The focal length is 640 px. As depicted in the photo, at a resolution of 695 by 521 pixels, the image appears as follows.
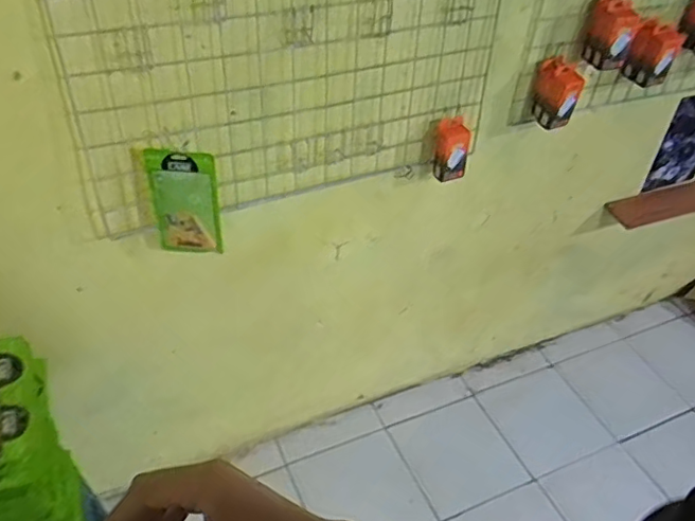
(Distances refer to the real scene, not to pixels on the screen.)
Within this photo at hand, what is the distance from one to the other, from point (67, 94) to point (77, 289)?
1.225 feet

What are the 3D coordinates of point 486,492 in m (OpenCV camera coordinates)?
(0.392, 0.654, 1.792)

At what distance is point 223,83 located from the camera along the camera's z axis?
3.338 ft

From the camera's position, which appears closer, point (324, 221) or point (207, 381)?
point (324, 221)

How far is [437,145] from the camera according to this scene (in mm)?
1257

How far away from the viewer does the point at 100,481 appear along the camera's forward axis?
1442mm

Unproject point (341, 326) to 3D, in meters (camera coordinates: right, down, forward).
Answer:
(-0.015, 0.170, 1.634)

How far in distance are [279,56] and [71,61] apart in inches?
12.32

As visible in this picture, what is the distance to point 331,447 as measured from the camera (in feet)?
5.72

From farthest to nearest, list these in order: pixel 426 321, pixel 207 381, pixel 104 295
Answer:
1. pixel 426 321
2. pixel 207 381
3. pixel 104 295

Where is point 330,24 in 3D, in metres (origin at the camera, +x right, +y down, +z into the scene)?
(-0.028, -0.384, 1.038)

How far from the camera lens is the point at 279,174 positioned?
116.5 centimetres

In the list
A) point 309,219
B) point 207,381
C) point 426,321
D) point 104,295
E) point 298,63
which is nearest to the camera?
point 298,63

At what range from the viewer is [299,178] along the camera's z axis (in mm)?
1187

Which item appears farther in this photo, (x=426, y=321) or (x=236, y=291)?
(x=426, y=321)

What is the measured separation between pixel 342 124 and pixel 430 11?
248mm

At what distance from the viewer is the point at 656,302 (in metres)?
2.24

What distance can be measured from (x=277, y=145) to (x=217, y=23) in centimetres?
24.6

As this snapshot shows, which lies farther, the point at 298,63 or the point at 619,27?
the point at 619,27

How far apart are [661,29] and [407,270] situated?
76.5 cm

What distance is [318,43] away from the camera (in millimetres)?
1040

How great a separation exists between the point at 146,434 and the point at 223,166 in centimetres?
70.6

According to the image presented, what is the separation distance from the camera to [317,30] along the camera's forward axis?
102.7cm
